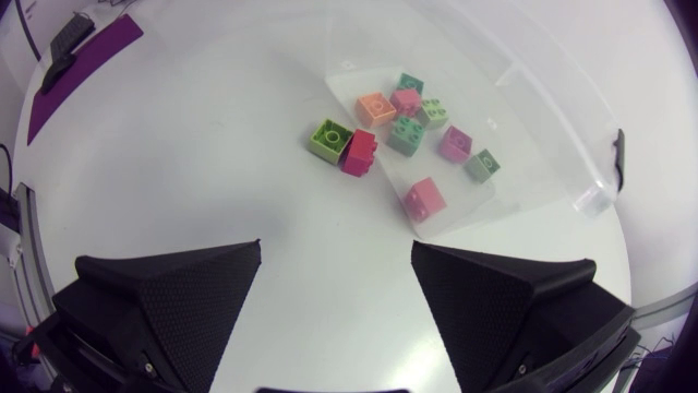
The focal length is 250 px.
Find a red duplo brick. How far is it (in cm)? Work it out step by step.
Location: (364, 145)
Opposite edges: (353, 175), (368, 132)
Size in pixels = sqrt((368 - 353)**2 + (175 - 132)**2) = 46 px
True size ~ 4.4 cm
Distance = focal length * true size / size in pixels = 250 * 4.4 / 46 = 23.9 cm
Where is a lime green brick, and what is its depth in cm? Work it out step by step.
Location: (331, 138)
Opposite edges: (320, 156), (338, 123)
Size in pixels = sqrt((338 - 320)**2 + (156 - 123)**2) = 38 px
True size ~ 3.8 cm
Distance = focal length * true size / size in pixels = 250 * 3.8 / 38 = 25.0 cm
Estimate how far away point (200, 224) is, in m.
0.20
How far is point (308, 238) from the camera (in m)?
0.21
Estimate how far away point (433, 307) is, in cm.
8.2
